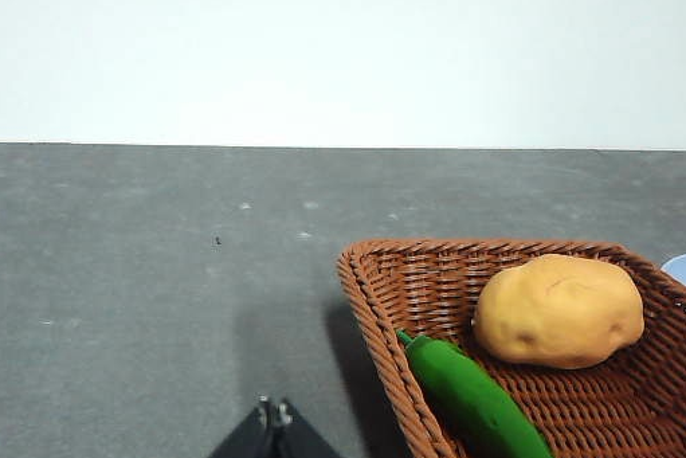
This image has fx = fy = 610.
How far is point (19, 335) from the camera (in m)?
0.383
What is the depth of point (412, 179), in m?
0.679
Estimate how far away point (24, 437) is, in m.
0.307
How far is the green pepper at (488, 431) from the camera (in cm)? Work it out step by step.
Actual size ≈ 3.1 cm
Edge pixels: (467, 448), (518, 408)
Size in pixels = √((518 - 467)² + (448 - 408)²) = 65 px
Distance = focal length · actual size / size in pixels = 610 · 3.1 / 65 = 29.1 cm
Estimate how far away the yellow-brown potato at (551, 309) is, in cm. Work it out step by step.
Actual size ≈ 8.8 cm
Edge pixels: (478, 301), (642, 320)
Size in pixels = √((642 - 478)² + (320 - 301)²) = 165 px
Distance = focal length · actual size / size in pixels = 610 · 8.8 / 165 = 32.5 cm
